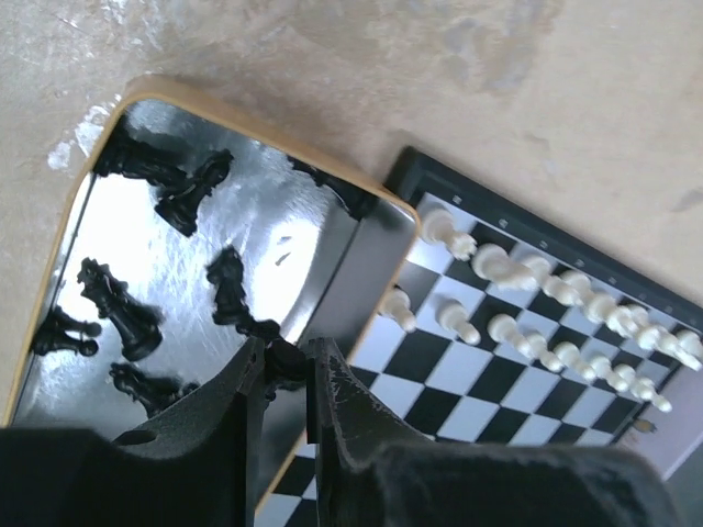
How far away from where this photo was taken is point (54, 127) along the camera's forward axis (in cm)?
16.9

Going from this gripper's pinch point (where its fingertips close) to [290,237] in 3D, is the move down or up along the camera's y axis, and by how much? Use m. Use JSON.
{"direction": "up", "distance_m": 0.038}

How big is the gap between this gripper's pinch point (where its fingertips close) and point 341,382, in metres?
0.048

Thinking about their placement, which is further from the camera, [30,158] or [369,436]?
[30,158]

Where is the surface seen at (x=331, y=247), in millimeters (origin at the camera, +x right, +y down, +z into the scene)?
(-10, -8, 227)

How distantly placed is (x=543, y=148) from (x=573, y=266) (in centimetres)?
6.8

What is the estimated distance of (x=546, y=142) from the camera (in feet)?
0.812

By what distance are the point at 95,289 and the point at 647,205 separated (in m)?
0.305

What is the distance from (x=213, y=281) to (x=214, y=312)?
0.055ft

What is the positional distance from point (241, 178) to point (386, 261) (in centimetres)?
7.1

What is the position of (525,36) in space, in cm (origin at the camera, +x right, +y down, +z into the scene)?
(7.8, -10.3, 21.9)

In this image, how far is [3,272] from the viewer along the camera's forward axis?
0.604ft

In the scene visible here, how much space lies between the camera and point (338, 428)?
7.7 cm

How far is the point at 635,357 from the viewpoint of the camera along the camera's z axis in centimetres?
32.7

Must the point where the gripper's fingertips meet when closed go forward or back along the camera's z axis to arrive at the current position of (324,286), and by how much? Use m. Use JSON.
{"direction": "forward", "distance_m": 0.087}

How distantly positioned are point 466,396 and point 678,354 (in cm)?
13.8

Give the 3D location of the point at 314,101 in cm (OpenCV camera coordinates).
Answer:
(-1.6, -6.8, 19.9)

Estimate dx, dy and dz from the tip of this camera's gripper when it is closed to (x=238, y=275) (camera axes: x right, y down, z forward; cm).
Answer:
(-3.4, -2.1, 6.9)

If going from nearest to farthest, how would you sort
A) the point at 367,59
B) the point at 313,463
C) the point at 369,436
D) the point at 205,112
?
the point at 369,436, the point at 205,112, the point at 367,59, the point at 313,463

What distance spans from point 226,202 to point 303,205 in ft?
0.113

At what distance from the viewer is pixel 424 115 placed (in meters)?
0.218

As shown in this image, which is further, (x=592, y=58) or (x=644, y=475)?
(x=592, y=58)

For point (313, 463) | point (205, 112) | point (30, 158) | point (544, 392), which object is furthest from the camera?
point (544, 392)

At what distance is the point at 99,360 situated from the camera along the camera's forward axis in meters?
0.212

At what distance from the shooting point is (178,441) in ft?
0.217

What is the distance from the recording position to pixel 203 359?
23.1cm

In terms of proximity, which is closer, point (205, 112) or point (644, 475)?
point (644, 475)
